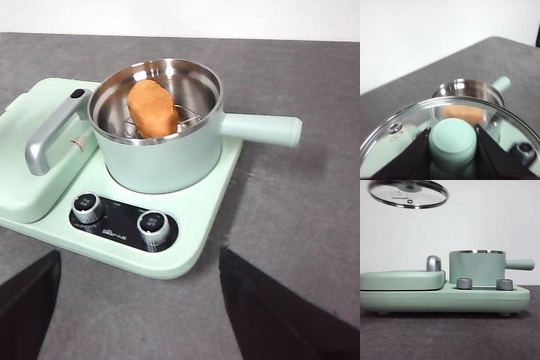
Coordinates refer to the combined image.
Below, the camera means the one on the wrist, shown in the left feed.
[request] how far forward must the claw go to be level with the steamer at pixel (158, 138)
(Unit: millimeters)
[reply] 227 millimeters
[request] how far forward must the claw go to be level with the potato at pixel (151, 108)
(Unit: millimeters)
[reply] 285 millimeters
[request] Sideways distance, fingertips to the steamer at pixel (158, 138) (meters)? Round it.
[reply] 0.02 meters to the right
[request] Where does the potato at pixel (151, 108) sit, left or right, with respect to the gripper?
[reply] right
